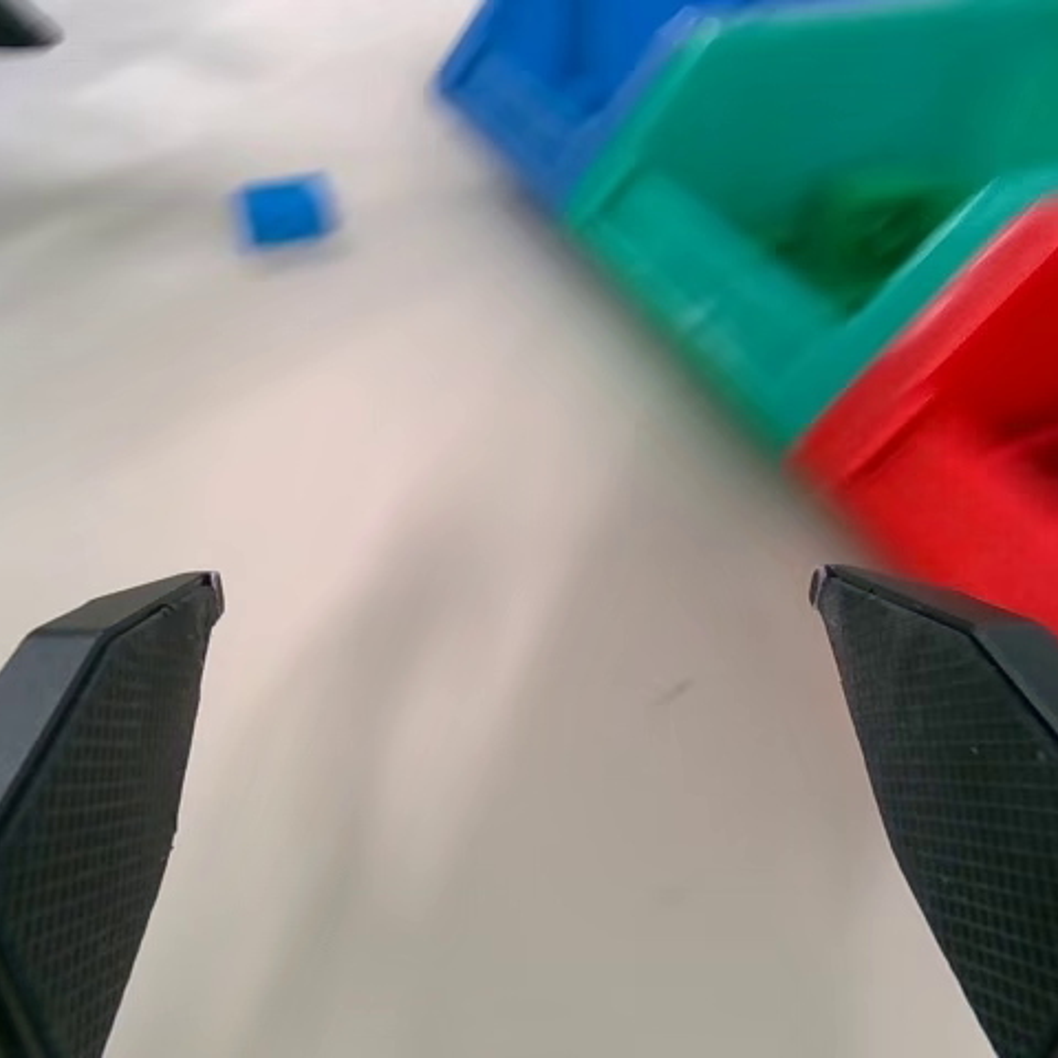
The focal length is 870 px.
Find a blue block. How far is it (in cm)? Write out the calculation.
Pixel: (281, 210)
Edge pixels: (240, 218), (332, 204)
Apparent size = sqrt((332 - 240)^2 + (218 - 204)^2) = 93 px
Real size: about 3.2 cm
Distance from the camera = focal length * real size / apparent size = 870 * 3.2 / 93 = 29.9 cm
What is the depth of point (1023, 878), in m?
0.066
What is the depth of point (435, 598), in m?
0.207
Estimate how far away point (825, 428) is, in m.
0.184
